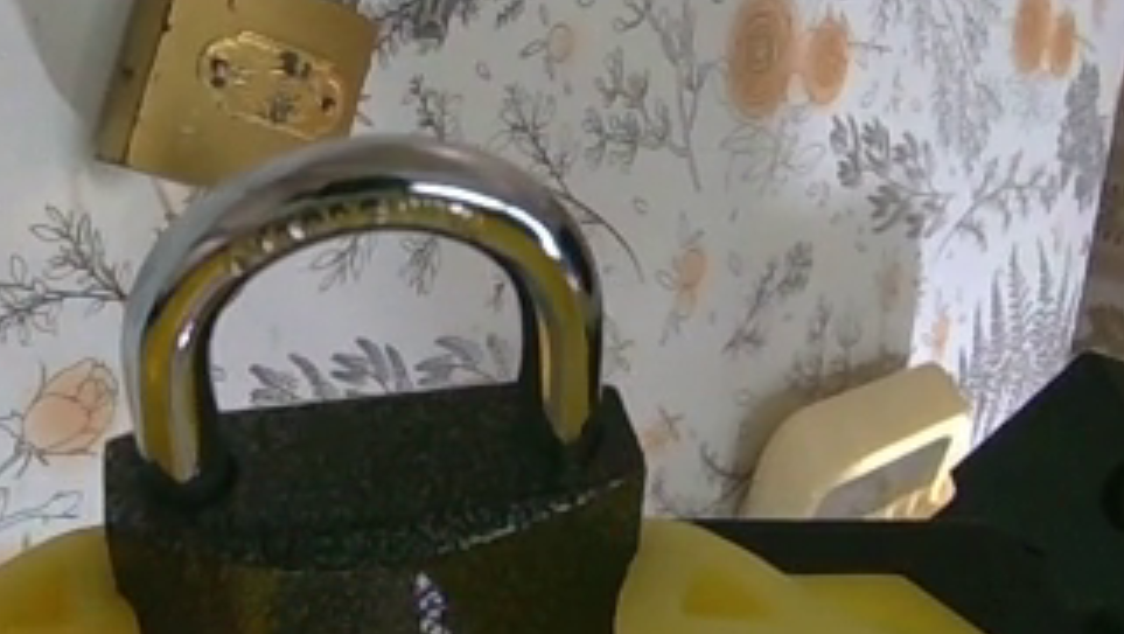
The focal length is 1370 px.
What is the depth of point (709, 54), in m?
0.371
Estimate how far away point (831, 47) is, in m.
0.422
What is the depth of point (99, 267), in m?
0.237
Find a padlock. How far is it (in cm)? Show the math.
Pixel: (369, 586)
Edge pixels: (106, 476), (642, 476)
Span in pixels = 642 - 106 = 536 px
True span ≈ 3.4 cm
Distance from the camera = focal length · true span / span in pixels = 1370 · 3.4 / 536 = 8.7 cm
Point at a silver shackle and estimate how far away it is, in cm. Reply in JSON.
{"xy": [383, 183], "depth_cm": 7.8}
